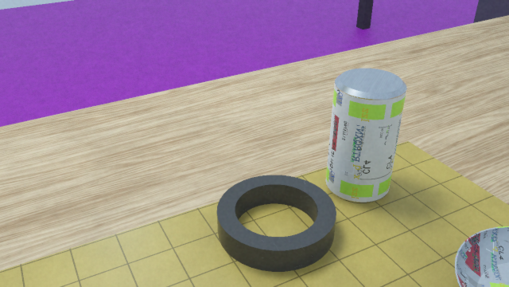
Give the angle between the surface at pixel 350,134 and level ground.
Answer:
90°
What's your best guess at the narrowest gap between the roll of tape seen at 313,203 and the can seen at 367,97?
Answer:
0.024 m
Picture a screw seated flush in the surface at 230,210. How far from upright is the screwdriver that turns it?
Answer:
0°
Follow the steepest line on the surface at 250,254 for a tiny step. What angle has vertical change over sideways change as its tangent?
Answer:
90°
